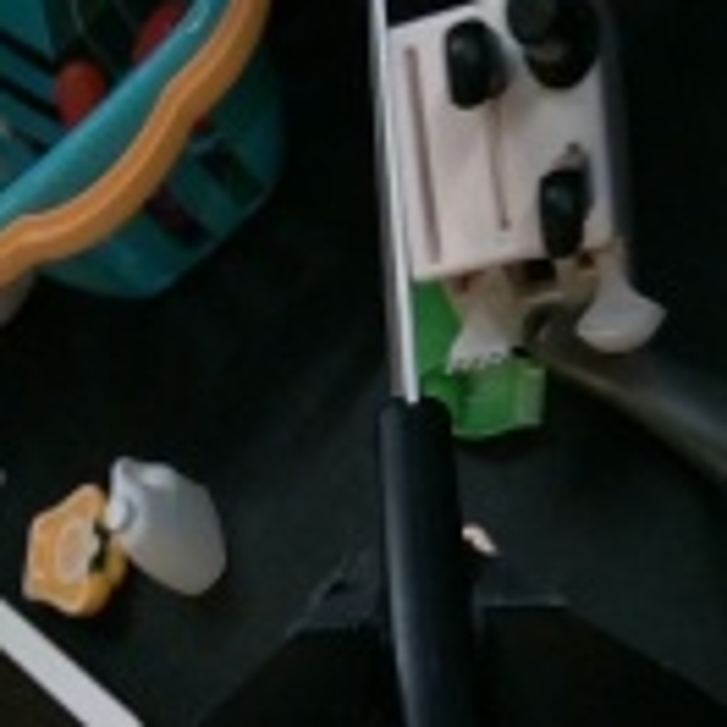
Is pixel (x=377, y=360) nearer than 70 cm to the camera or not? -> Yep
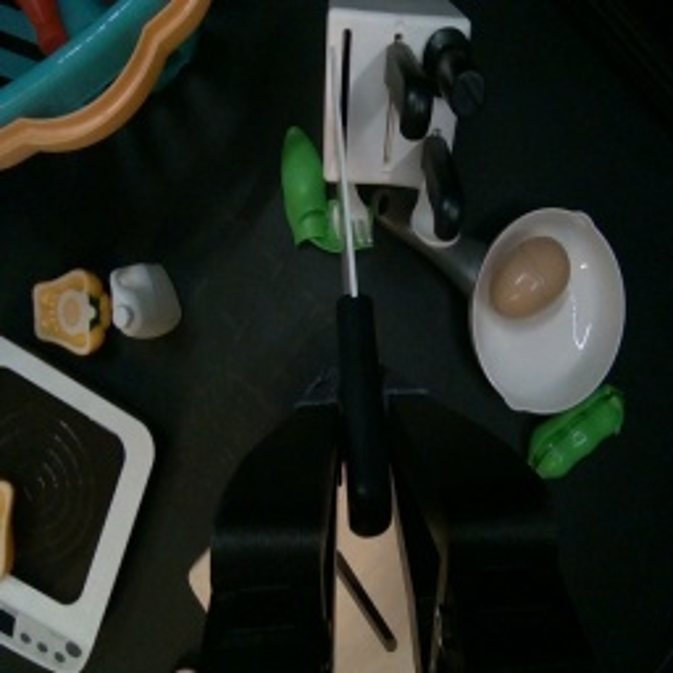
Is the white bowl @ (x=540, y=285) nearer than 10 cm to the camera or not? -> Nope
